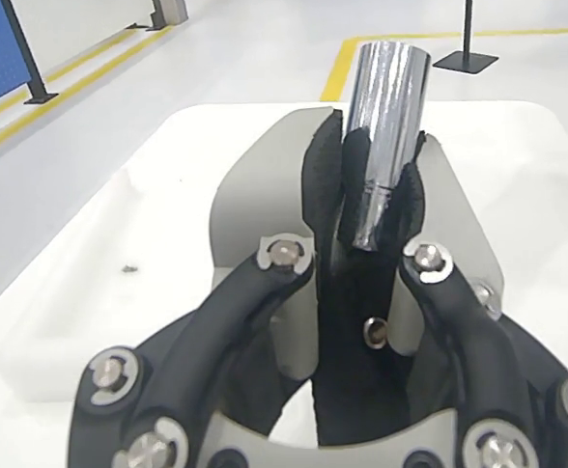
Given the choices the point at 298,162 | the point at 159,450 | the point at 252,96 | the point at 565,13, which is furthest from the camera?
the point at 565,13

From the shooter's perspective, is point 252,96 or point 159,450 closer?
point 159,450

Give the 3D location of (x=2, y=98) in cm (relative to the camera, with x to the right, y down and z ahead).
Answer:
(-161.8, -76.8, 267.2)

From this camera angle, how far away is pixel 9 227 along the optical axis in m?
1.727

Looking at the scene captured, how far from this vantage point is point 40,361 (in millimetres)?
359

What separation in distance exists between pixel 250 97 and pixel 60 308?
2.087 meters

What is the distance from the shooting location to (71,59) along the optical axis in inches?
116.22

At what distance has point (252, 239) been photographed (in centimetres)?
8.7

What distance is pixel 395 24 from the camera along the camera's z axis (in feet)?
10.130

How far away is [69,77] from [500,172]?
3070 mm

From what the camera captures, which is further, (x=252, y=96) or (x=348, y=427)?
(x=252, y=96)

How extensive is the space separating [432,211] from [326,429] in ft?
0.188

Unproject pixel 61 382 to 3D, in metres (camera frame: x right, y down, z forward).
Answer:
(-0.160, 0.106, 0.368)

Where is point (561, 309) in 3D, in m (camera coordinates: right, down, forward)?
(0.227, 0.064, 0.371)

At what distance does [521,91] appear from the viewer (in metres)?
2.052

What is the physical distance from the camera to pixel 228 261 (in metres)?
0.090

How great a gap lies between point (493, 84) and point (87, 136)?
2.011 m

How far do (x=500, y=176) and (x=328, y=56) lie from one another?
2.423m

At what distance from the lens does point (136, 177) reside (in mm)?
614

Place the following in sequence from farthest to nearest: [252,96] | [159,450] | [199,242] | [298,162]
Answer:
[252,96], [199,242], [298,162], [159,450]

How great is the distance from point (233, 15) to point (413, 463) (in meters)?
4.242

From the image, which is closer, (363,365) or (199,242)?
(363,365)

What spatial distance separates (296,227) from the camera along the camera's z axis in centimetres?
8.8
